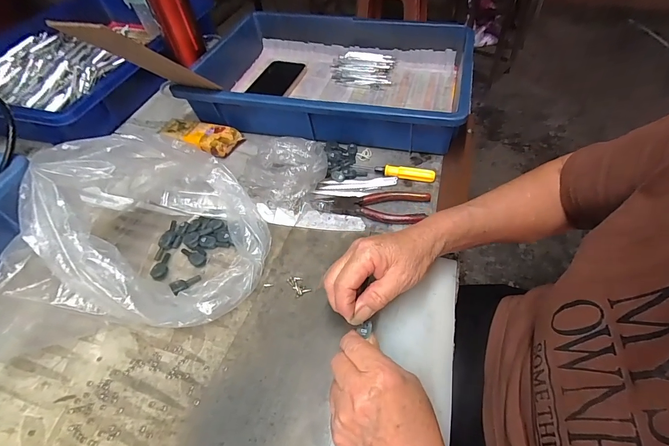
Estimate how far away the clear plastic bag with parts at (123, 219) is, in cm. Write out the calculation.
Edge pixels: (19, 234), (269, 233)
Physical size ≈ 25.5 cm
Apparent size = √((269 - 19)² + (234 - 233)²) = 250 px
Focal length ≈ 340 px
Distance = focal length · physical size / apparent size = 340 · 25.5 / 250 = 34.7 cm
